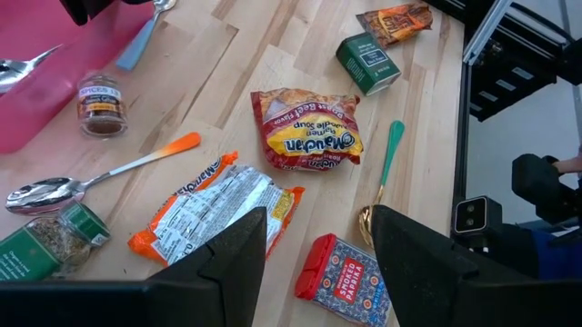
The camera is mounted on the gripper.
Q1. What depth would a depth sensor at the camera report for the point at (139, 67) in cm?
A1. 34.2

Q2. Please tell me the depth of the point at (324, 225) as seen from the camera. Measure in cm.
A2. 33.6

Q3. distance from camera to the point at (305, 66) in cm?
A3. 41.6

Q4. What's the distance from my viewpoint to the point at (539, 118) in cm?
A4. 187.6

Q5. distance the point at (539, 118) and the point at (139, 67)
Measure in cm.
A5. 234.7

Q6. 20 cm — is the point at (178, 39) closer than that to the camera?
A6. no

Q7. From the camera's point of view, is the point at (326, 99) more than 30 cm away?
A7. yes

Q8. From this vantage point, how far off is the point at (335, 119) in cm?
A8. 34.1

